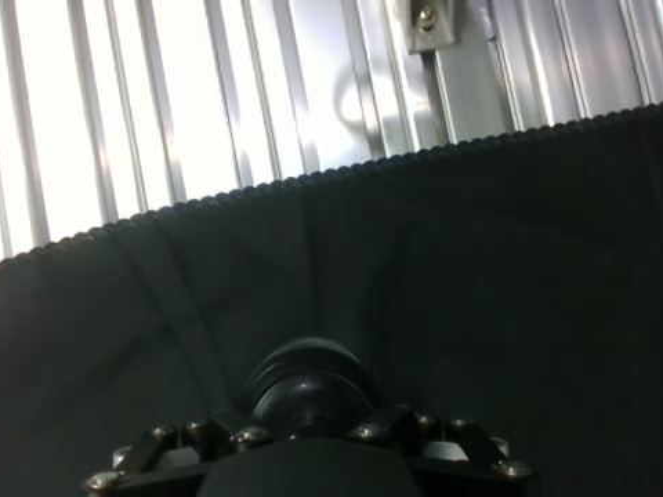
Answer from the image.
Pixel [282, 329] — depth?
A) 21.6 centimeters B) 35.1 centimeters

B) 35.1 centimeters

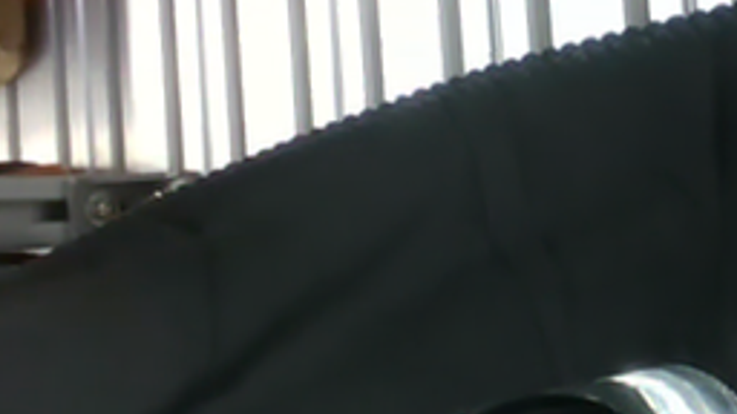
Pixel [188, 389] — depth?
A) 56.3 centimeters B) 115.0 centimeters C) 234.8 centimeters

A) 56.3 centimeters

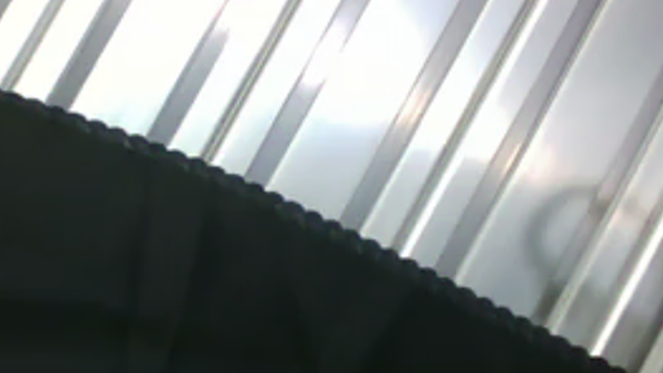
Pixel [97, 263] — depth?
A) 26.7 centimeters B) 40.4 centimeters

B) 40.4 centimeters

